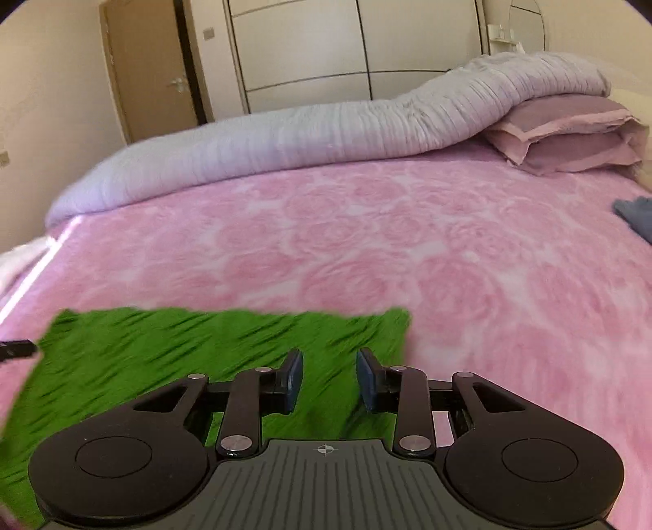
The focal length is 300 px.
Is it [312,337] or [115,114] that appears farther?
[115,114]

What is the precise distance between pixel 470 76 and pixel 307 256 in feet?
2.297

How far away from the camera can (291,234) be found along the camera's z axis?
452mm

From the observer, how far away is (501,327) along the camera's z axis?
237mm

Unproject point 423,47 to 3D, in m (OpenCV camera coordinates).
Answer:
(0.662, -1.559, 1.493)

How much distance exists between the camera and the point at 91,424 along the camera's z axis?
0.169 ft

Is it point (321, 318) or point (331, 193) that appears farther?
point (331, 193)

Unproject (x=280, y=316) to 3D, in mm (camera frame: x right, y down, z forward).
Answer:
(-35, 28, 247)

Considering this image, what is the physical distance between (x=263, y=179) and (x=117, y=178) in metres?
0.540

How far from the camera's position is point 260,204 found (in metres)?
0.569

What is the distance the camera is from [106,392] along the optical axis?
19.4cm

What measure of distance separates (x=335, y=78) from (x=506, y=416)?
7.082 ft

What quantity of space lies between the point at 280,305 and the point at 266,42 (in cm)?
209.1

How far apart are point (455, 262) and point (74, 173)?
94.10 inches

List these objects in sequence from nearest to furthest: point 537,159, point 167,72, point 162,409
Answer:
point 162,409
point 537,159
point 167,72

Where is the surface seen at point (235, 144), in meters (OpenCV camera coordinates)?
(-0.223, -0.349, 0.692)

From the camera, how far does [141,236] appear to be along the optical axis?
56.2cm

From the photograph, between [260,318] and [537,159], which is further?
[537,159]

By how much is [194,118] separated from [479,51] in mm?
2074

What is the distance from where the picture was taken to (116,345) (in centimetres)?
23.7

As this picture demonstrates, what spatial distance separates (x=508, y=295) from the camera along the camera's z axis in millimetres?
268

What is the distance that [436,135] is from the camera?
0.612m

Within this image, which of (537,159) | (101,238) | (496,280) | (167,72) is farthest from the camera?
(167,72)
